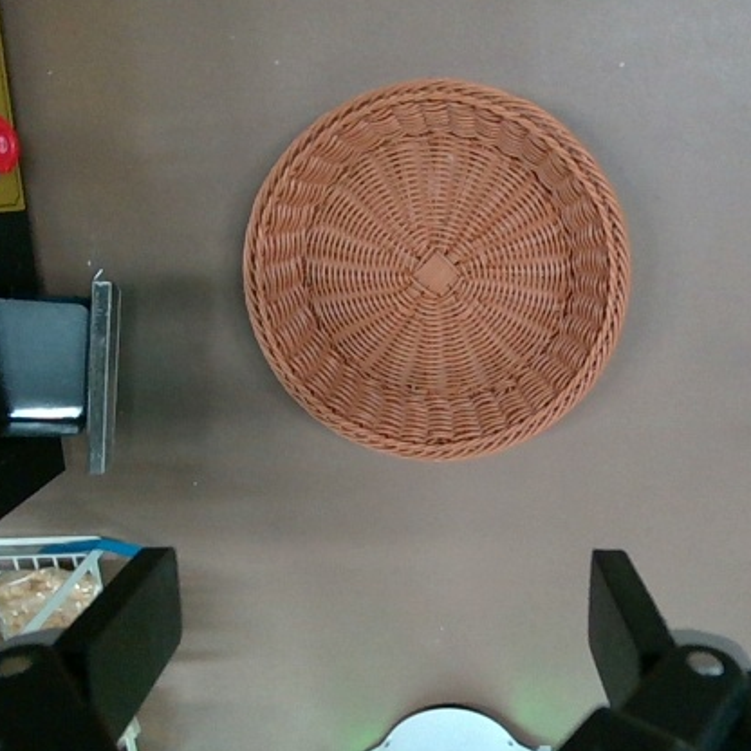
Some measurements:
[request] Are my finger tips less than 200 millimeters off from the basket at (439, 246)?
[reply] Nope.
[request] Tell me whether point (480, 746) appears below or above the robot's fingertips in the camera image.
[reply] Below.
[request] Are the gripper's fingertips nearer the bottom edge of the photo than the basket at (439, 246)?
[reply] Yep.
